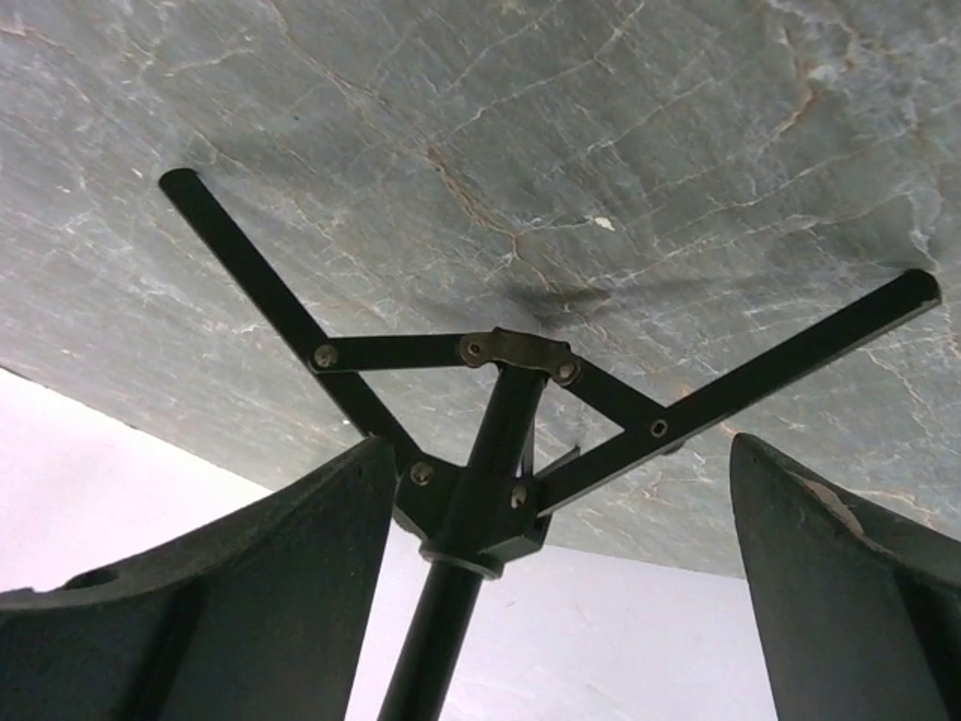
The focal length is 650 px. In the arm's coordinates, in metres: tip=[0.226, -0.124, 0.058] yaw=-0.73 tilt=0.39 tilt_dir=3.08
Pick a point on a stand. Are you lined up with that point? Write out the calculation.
Stand: at (476, 506)
Spot straight below the gripper: (613, 283)
Error right in the image ≈ -0.017 m
Error up in the image ≈ -0.018 m
Image right, in the arm's axes = (cos(yaw), sin(yaw)) = (cos(-0.73), sin(-0.73)) = (0.745, -0.667)
Image up, in the arm's axes = (-sin(yaw), cos(yaw)) = (0.667, 0.745)
Move = error right * image right + error up * image up = -0.017 * (0.745, -0.667) + (-0.018) * (0.667, 0.745) = (-0.025, -0.002) m
New position = tip + move = (0.226, -0.124) + (-0.025, -0.002) = (0.201, -0.126) m
Length of the move = sqrt((-0.025)^2 + (-0.002)^2) = 0.025 m
Lined up (within 0.02 m)? 0.025 >= 0.02, so no
